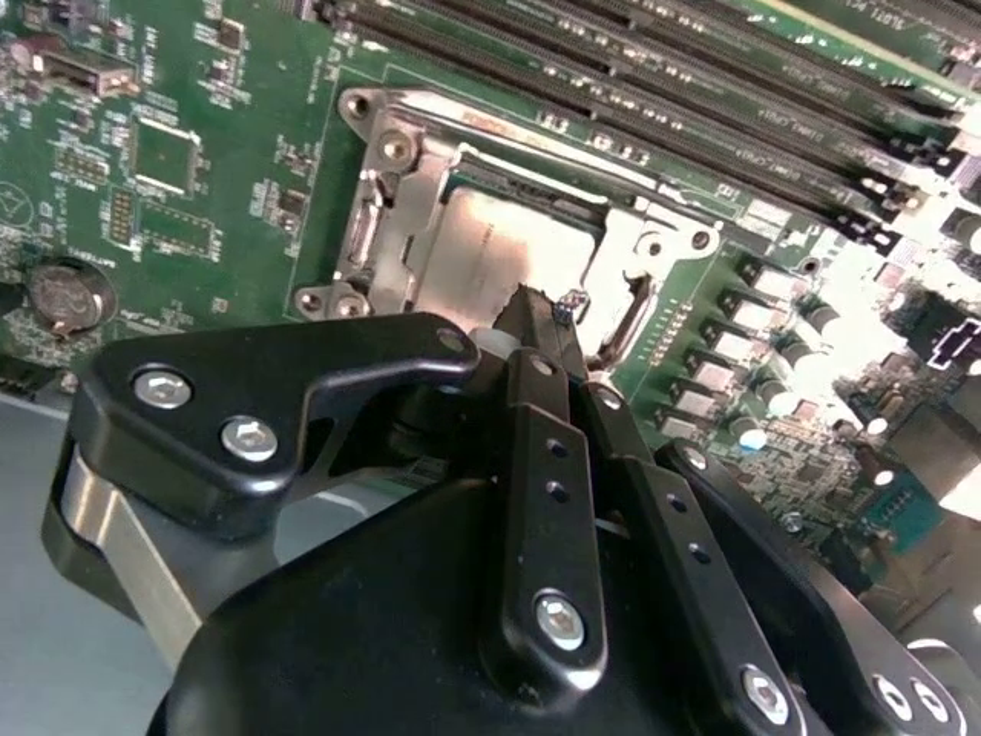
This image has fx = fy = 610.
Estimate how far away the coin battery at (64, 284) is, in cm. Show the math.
Actual size ~ 2.2 cm
Edge pixels: (50, 256), (87, 330)
Apparent size = sqrt((87 - 50)**2 + (330 - 256)**2) = 83 px
Distance from the camera = focal length * actual size / apparent size = 610 * 2.2 / 83 = 16.2 cm
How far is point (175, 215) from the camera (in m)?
0.163
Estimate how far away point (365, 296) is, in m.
0.167
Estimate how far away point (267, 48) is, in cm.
14.2
